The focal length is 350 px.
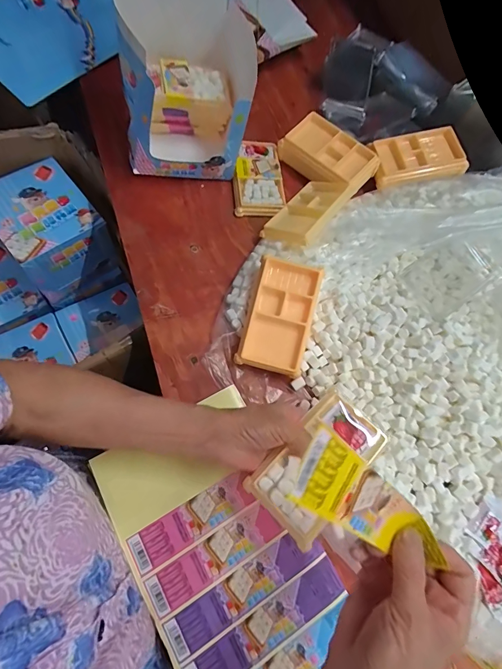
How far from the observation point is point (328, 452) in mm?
177

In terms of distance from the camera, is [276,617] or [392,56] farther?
[392,56]

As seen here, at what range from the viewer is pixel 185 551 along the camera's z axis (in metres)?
0.35

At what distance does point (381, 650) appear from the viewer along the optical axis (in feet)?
0.69

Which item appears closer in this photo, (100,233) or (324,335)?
(324,335)

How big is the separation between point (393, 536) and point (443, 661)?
67 millimetres

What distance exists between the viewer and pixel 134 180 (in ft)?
1.70

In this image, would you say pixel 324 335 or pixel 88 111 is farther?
pixel 88 111

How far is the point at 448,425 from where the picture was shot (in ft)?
1.39

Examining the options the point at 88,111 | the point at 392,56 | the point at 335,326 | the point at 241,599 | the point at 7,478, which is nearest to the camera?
the point at 7,478

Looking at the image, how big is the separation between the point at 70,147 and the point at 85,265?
0.19 meters

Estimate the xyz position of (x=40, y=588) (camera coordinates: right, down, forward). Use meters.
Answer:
(-0.131, 0.158, 0.219)

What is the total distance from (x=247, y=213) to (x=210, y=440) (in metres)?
0.34

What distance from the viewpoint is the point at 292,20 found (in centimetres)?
65.7

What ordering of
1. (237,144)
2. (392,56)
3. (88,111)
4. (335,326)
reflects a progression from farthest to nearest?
(392,56), (88,111), (237,144), (335,326)

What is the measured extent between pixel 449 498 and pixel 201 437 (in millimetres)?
300

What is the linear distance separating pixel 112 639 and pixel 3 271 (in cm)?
64.7

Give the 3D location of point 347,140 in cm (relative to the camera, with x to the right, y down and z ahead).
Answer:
(14.7, -29.7, 53.9)

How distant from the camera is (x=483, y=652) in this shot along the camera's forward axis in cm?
33.7

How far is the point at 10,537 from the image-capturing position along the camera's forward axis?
0.21m

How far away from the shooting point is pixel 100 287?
0.69 meters

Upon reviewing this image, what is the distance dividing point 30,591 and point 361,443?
28.5 centimetres

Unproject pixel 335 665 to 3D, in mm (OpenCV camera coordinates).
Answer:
(55, 216, 230)
